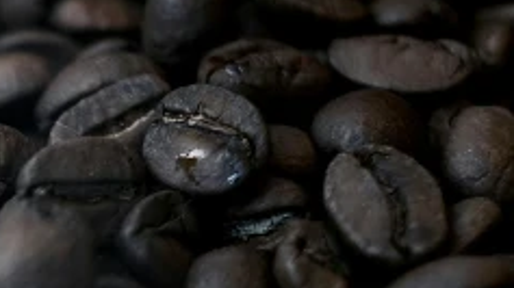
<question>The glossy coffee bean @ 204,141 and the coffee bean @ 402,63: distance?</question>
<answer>About 2.1 cm, straight-line.</answer>
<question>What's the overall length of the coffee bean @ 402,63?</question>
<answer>close to 1.2 cm</answer>
